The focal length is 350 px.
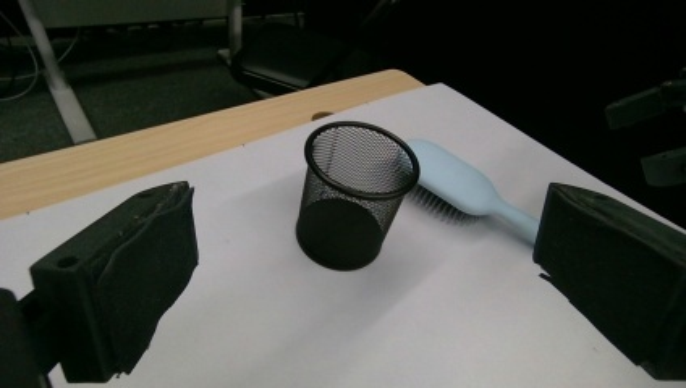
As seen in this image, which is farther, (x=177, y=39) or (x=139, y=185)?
(x=177, y=39)

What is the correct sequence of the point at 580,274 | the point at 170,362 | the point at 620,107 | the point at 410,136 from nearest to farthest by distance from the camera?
the point at 580,274
the point at 170,362
the point at 620,107
the point at 410,136

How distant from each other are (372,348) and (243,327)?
0.098 metres

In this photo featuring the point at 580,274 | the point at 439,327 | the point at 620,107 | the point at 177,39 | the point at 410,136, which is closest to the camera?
the point at 580,274

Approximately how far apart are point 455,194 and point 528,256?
0.104m

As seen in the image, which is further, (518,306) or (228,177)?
(228,177)

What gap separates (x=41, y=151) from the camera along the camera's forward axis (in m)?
1.146

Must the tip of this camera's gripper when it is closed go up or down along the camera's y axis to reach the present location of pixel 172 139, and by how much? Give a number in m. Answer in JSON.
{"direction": "up", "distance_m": 0.066}

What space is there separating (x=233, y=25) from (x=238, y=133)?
139.2 centimetres

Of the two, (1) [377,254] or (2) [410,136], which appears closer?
(1) [377,254]

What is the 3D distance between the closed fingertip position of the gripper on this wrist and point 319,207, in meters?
0.159

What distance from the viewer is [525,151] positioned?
51.5 cm

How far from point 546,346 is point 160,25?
7.257 feet

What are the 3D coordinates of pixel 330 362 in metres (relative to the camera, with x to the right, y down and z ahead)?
(-0.008, 0.122, 0.253)

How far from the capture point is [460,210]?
395 millimetres

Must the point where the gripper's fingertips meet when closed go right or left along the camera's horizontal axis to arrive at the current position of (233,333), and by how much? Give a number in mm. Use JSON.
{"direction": "left", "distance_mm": 89}

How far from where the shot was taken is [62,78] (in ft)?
4.268

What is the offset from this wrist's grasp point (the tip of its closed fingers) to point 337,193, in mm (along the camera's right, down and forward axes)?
(-13, -3, 134)

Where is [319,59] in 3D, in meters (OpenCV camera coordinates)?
(-0.071, -0.414, 1.074)

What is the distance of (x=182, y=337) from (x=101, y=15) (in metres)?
1.510

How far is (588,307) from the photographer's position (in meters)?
0.079

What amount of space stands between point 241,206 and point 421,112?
320 millimetres

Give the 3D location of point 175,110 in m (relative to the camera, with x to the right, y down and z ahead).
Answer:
(-0.681, -0.341, 1.426)

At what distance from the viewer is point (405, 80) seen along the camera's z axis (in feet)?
2.123

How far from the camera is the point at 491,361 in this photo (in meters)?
0.278

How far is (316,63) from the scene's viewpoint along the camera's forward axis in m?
1.048

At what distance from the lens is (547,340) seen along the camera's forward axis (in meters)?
0.301
